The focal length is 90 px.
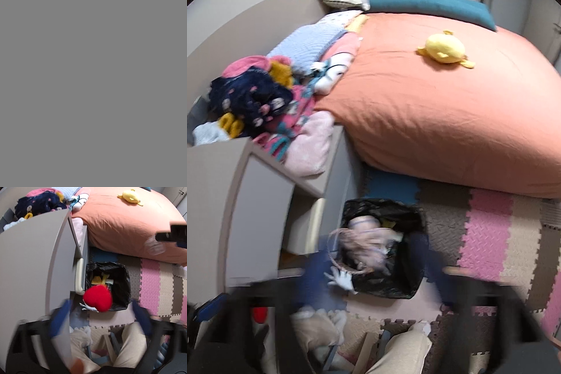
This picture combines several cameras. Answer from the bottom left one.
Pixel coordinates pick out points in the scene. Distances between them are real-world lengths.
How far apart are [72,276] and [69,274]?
0.586 feet

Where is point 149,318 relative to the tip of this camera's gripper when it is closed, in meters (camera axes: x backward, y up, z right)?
(0.061, -0.007, 0.043)

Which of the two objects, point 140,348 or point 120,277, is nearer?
point 140,348

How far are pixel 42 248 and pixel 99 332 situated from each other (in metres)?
0.886

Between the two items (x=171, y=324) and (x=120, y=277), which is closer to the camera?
(x=171, y=324)

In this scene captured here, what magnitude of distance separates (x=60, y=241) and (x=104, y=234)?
0.533m

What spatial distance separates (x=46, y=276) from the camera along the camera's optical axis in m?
0.145

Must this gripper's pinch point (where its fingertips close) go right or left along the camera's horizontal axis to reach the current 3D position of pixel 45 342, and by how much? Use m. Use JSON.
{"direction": "left", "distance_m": 0.050}

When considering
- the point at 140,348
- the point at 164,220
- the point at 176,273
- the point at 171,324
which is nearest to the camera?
the point at 171,324

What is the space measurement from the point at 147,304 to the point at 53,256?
3.311ft

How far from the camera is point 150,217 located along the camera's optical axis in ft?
1.738

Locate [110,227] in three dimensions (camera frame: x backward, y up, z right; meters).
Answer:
(-0.557, 0.385, 0.117)

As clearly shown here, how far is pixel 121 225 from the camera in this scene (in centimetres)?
53.4

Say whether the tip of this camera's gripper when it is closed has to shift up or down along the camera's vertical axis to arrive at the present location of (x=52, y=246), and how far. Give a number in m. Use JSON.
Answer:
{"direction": "up", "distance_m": 0.099}

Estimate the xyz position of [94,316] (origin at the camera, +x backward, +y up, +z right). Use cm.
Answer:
(-83.9, -36.3, 0.6)

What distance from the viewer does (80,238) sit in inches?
19.47

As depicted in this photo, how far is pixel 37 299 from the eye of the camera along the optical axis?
13.8cm

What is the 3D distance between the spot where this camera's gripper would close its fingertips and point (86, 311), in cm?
77.8

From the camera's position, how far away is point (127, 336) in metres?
0.404

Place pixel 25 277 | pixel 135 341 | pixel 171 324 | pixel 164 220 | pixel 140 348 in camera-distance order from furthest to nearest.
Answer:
pixel 164 220 > pixel 135 341 > pixel 140 348 > pixel 25 277 > pixel 171 324

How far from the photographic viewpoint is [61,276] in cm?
22.1

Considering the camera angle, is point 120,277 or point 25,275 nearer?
point 25,275

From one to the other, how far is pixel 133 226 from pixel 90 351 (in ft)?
3.503

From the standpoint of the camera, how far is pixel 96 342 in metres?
0.763

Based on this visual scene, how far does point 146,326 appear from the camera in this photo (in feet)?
0.218

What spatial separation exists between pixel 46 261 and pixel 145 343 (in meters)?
0.544

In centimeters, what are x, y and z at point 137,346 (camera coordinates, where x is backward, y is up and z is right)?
(-31.5, -33.8, 21.3)
